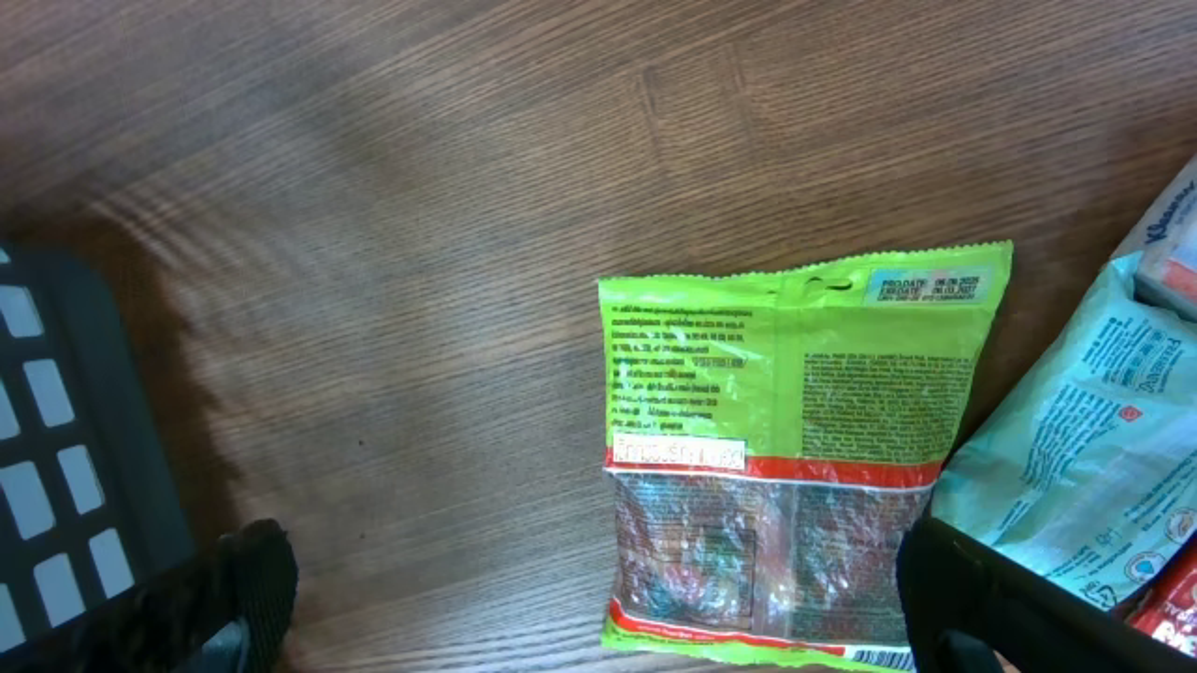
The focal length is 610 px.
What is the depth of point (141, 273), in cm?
27.9
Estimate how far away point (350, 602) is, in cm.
28.6
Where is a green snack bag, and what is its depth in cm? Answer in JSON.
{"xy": [792, 372], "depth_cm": 21.8}
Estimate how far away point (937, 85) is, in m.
0.226
